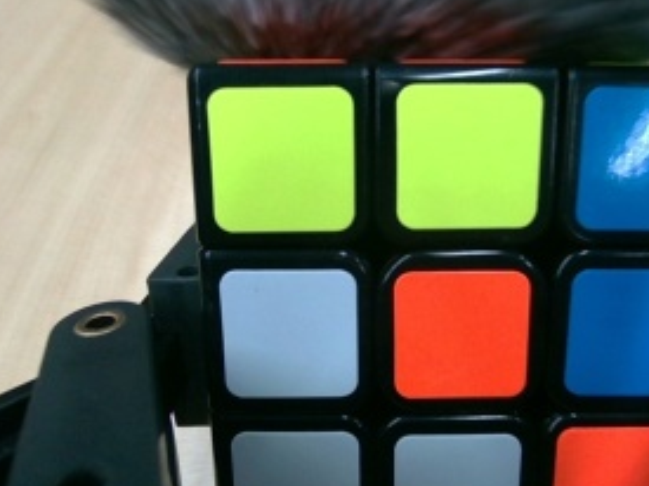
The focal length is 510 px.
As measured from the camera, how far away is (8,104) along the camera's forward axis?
0.902ft

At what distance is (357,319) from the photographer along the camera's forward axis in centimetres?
6.9

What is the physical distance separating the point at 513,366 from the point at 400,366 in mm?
15

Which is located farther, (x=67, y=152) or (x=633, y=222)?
(x=67, y=152)

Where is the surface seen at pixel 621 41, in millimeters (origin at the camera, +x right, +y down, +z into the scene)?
(39, -26, 62)

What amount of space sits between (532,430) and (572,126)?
41mm

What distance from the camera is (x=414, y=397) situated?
2.75 inches

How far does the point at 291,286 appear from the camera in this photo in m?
0.07

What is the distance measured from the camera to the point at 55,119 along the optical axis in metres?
0.26

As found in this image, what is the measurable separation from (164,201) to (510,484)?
181 millimetres

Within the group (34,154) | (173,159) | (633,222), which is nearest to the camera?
(633,222)

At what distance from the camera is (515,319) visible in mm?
66

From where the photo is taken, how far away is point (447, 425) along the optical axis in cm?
7.0

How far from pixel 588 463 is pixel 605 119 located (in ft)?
0.15

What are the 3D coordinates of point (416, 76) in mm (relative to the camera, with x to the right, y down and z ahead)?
(11, -21, 62)

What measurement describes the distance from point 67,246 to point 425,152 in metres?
0.19

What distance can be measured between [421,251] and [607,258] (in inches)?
0.96

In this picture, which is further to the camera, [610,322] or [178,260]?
[178,260]

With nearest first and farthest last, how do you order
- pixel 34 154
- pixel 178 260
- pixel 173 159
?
pixel 178 260
pixel 173 159
pixel 34 154

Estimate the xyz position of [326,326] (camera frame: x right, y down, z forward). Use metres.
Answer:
(0.001, 0.011, 0.070)

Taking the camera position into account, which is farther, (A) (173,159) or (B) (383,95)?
(A) (173,159)

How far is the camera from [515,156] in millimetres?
62

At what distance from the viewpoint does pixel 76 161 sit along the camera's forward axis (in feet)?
0.80
